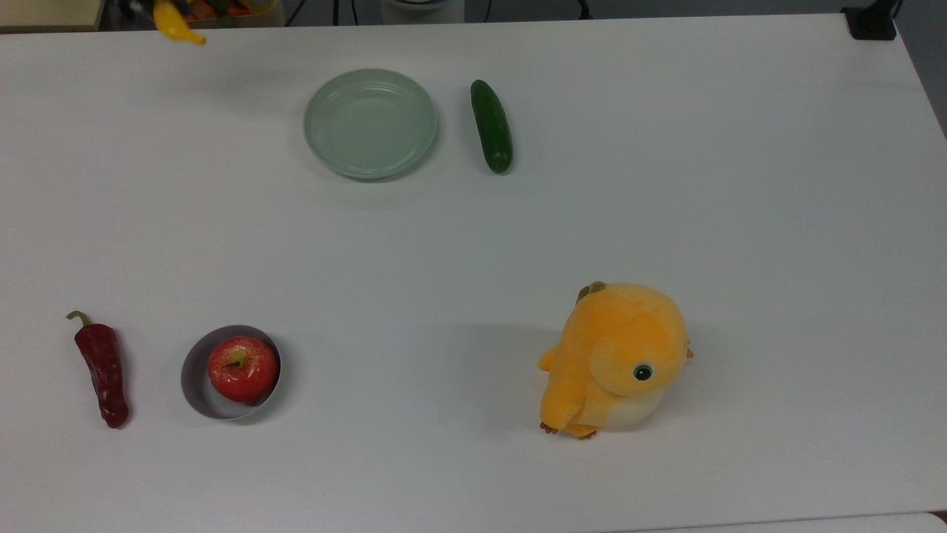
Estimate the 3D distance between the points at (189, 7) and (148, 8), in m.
0.045
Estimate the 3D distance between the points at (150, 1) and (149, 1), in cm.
0.3
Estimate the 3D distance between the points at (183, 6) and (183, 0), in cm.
0.7
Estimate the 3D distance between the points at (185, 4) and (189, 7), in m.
0.008
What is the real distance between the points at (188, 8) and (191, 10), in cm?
0.8
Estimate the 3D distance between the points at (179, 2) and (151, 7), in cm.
3.4
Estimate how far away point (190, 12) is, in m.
0.786
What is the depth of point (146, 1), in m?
0.762
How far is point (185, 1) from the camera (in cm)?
77.4
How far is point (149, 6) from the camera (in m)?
0.767
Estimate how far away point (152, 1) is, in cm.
77.4
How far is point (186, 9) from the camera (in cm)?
78.0
